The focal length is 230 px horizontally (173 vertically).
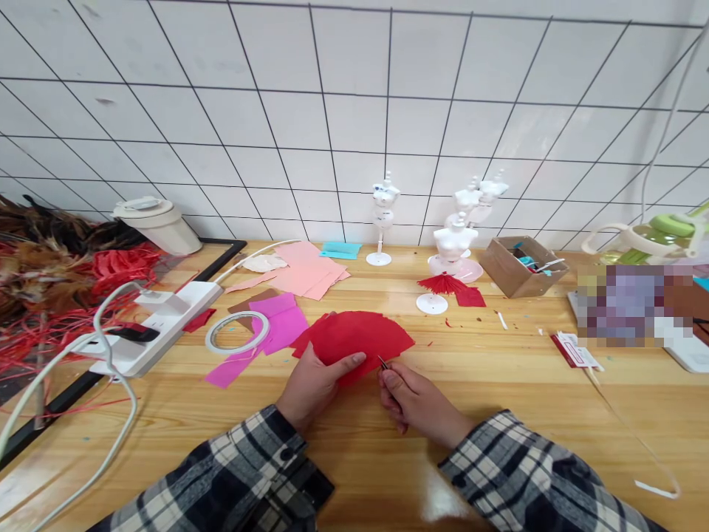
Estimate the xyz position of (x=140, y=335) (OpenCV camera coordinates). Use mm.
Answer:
(-307, 135, 386)

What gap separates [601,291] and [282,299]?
57.1cm

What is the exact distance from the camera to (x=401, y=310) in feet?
1.45

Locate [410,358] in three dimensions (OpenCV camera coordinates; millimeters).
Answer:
(89, 196, 354)

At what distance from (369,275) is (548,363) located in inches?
15.34

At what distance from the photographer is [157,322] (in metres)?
0.43

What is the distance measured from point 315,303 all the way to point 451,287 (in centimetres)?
26.3

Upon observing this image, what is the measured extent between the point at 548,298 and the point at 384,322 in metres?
0.38

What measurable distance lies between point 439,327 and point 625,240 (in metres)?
0.41

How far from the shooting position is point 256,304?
47.3cm

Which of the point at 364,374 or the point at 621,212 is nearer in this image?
the point at 364,374

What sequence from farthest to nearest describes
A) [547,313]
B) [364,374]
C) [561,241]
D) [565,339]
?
[561,241]
[547,313]
[565,339]
[364,374]

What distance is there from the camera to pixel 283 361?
37.6 centimetres

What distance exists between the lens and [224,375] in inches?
14.60

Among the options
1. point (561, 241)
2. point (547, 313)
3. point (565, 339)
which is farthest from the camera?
point (561, 241)

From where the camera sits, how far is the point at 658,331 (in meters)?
0.29

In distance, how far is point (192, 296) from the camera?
1.521 feet

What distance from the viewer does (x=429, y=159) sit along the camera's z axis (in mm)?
424

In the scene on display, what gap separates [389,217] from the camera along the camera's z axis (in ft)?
1.48

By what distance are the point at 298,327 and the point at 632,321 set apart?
0.56 metres

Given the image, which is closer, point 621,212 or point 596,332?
point 596,332

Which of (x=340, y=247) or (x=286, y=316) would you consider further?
(x=340, y=247)

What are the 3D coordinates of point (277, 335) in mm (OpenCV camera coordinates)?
(-127, 157, 415)
